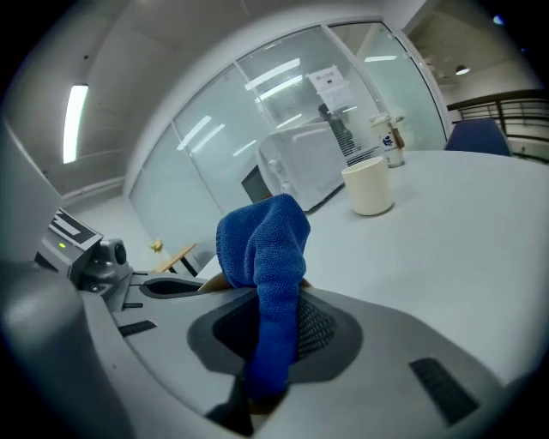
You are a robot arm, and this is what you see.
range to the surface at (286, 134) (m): 0.321
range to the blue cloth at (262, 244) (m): 0.085
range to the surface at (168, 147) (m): 1.310
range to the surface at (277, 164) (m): 0.337
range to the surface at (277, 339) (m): 0.068
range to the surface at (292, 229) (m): 0.090
